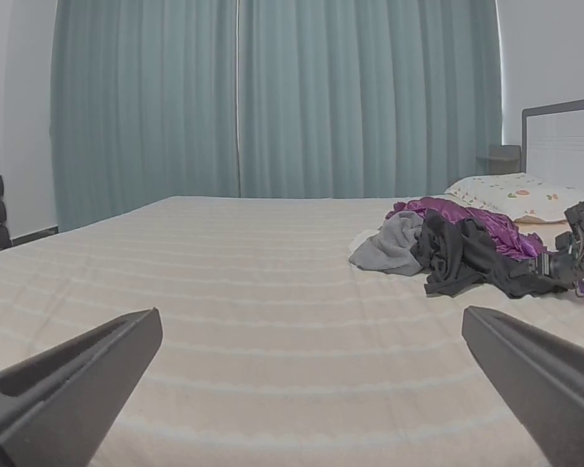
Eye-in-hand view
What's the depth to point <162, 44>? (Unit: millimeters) 1863
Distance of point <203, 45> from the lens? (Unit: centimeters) 182.7
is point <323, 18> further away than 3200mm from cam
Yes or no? no
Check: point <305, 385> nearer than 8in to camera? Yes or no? no
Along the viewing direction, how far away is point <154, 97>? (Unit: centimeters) 197.3
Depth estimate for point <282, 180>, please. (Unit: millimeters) 2005
